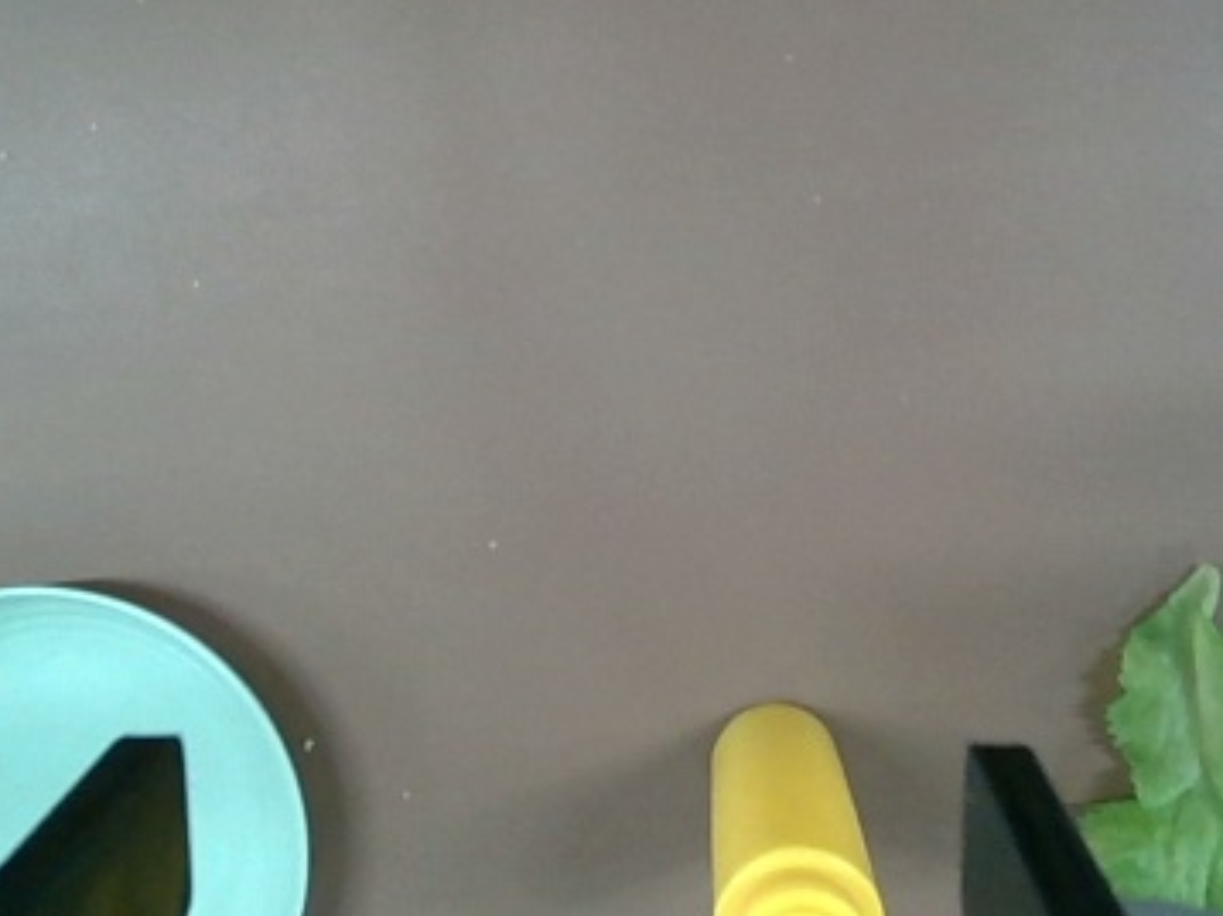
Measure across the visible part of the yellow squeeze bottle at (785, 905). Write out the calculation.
Actual size ≈ 4.6 cm
Edges: (714, 908), (878, 903)
Apparent size = √((878 − 714)² + (908 − 903)²) = 164 px
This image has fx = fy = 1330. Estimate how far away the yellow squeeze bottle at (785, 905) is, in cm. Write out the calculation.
Depth = focal length × actual size ÷ apparent size = 1330 × 4.6 ÷ 164 = 37.3 cm
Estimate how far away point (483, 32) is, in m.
0.499
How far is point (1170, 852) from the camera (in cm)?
48.3
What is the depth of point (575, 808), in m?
0.505
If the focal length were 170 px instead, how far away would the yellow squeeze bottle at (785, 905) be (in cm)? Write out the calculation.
Depth = focal length × actual size ÷ apparent size = 170 × 4.6 ÷ 164 = 4.8 cm
